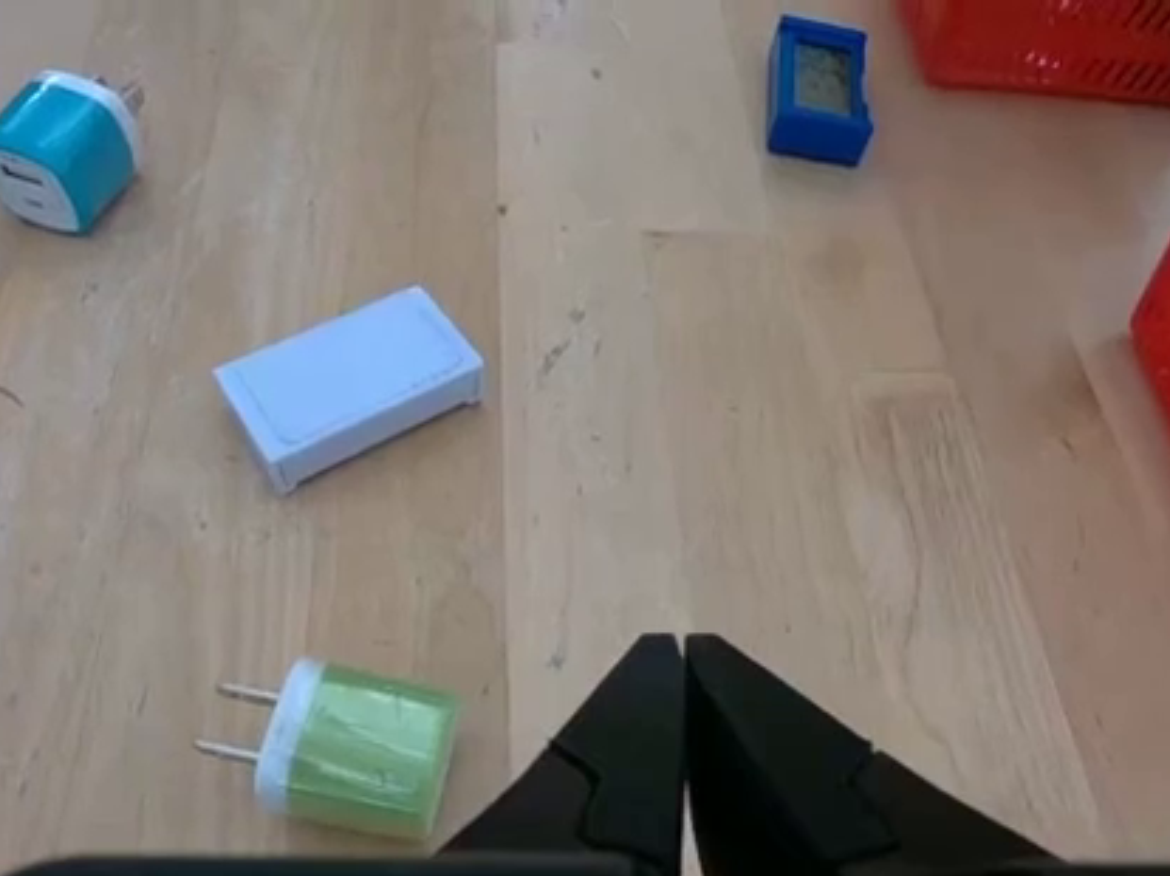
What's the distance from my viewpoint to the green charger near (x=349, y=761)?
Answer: 7.0 in
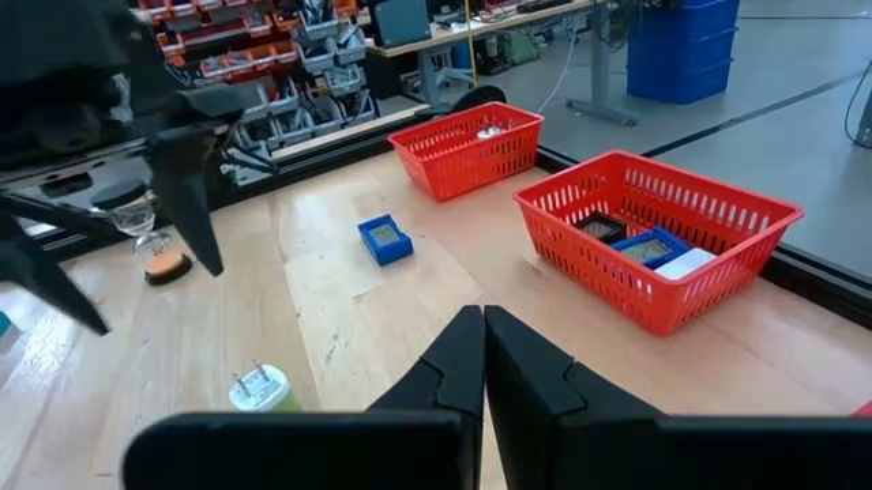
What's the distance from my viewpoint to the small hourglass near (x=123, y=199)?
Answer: 16.1 in
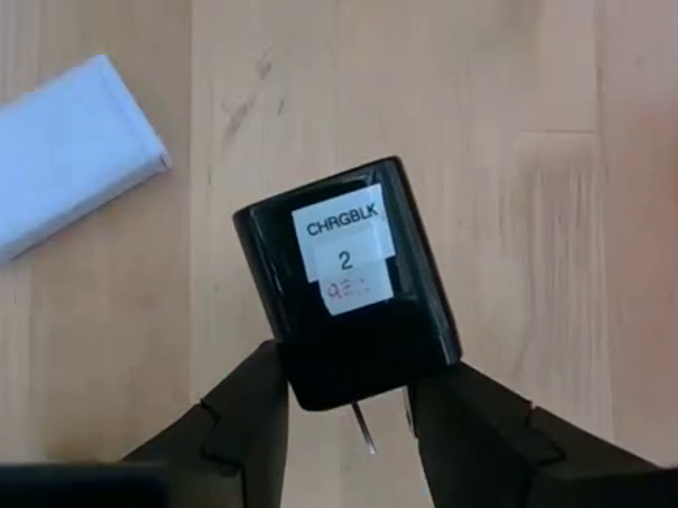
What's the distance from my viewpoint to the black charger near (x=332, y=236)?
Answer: 3.3 in
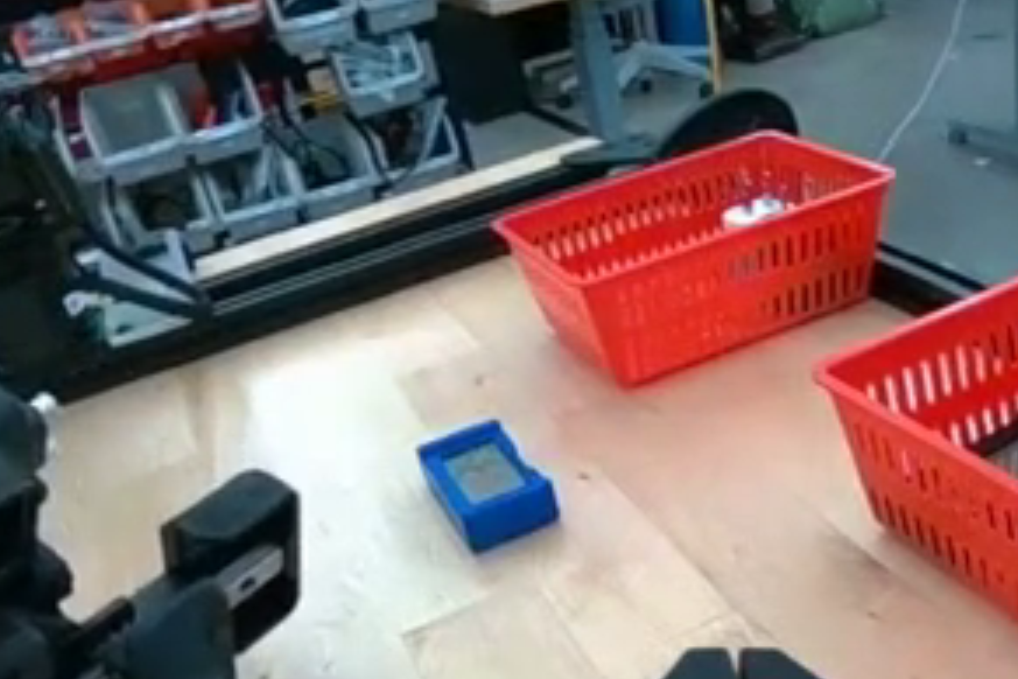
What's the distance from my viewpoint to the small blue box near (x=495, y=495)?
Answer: 15.8 in
